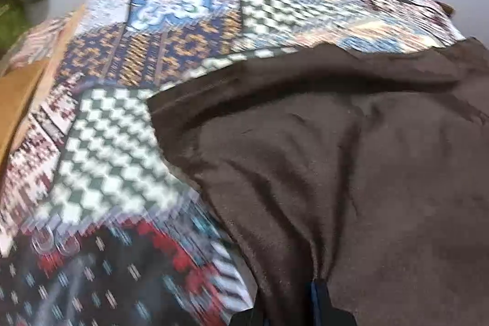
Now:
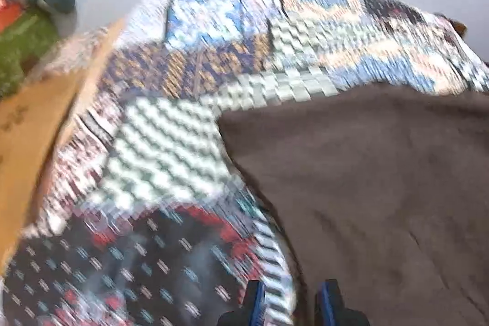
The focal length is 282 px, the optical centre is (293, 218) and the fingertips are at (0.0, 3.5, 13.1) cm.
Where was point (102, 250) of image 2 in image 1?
[49, 275]
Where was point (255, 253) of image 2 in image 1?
[214, 284]
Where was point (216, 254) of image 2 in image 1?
[168, 285]
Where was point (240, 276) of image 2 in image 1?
[197, 314]
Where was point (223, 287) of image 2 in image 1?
out of view
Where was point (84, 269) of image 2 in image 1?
[33, 299]
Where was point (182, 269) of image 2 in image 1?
[133, 301]
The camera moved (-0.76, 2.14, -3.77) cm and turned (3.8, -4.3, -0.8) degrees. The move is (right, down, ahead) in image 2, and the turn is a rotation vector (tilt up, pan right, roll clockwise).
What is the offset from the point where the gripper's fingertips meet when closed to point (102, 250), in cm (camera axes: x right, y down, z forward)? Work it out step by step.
Same point in image 1: (49, 275)
Lens distortion: too large to triangulate
Estimated depth ≈ 18.3 cm
Right of the camera ≈ -14.9 cm
Down from the camera ≈ 2.5 cm
From the fingertips = (right, down, depth) - fingertips = (-14.9, 2.5, 18.3) - (0.0, 3.5, 13.1) = (-14.9, -1.0, 5.2) cm
Between the fingers? no
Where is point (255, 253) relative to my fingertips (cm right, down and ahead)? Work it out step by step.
Same point in image 1: (214, 284)
Lens distortion: small
Corrected for the turn = (214, 284) rotated by (-3.8, 4.3, 0.8) degrees = (234, 302)
Disparity in y = 302 - 253 = 49 px
Pixels from centre = 302 - 218 = 84 px
Depth = (focal length * move down - pixels from centre * move ahead) / disparity = (282 * 2.14 - 84 * (-3.77)) / 49 = (603.48 - (-316.68)) / 49 = 920.16 / 49 = 18.8 cm
Right of the camera = (x - centre x) * depth / focal length = (255 - 293) * 18.8 / 282 = -2.5 cm
Down from the camera = (y - centre y) * depth / focal length = (253 - 218) * 18.8 / 282 = 2.3 cm
From the fingertips = (right, down, depth) - fingertips = (-2.5, 2.3, 18.8) - (0.0, 3.5, 13.1) = (-2.5, -1.2, 5.7) cm
Between the fingers? no
